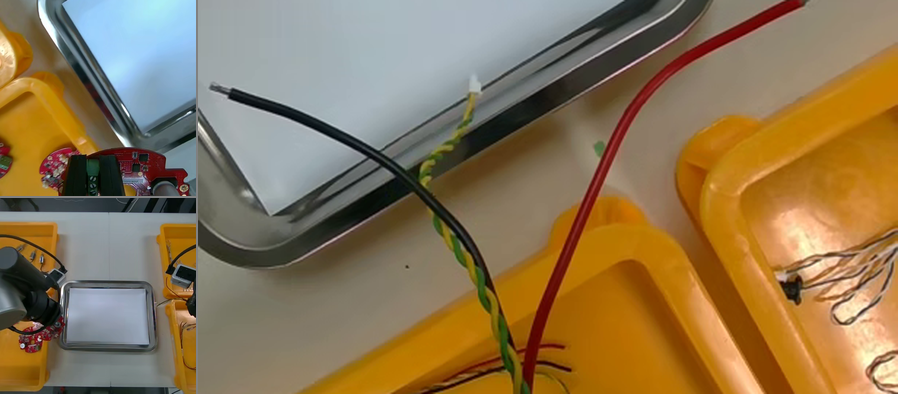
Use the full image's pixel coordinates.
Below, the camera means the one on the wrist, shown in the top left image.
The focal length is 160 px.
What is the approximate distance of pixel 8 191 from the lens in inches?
10.77

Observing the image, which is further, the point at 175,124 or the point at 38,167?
the point at 38,167

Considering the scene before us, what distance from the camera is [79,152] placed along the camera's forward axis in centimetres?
23.9

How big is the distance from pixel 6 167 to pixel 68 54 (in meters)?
0.190

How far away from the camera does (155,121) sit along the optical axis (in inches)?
9.56

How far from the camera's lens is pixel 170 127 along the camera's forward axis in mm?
239

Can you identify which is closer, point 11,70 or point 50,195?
point 11,70

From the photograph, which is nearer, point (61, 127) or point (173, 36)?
point (61, 127)

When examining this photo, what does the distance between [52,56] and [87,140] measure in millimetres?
115

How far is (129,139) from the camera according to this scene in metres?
0.228

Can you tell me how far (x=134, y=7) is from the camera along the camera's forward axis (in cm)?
18.6

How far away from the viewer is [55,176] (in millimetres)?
250

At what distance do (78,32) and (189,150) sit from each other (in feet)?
0.826

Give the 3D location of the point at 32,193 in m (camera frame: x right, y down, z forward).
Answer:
(-0.110, 0.160, 0.279)

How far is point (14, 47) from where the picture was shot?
13.4 centimetres

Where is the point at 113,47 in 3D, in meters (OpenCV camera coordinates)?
(0.020, -0.064, 0.201)

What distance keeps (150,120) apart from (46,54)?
17.3 cm
